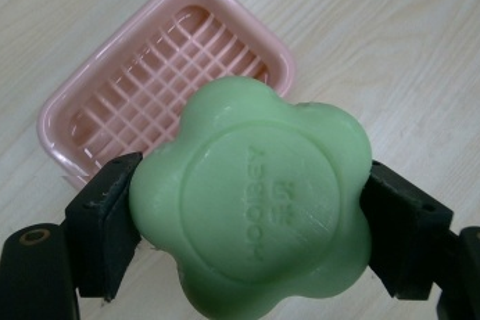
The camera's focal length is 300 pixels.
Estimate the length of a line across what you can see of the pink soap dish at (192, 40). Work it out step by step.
Physical span ~ 12.3 cm
Edge pixels: (38, 126), (262, 25)
Span in pixels = sqrt((262 - 38)**2 + (126 - 25)**2) = 246 px
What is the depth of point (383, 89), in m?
0.19
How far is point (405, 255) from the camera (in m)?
0.07
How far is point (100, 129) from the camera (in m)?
0.16
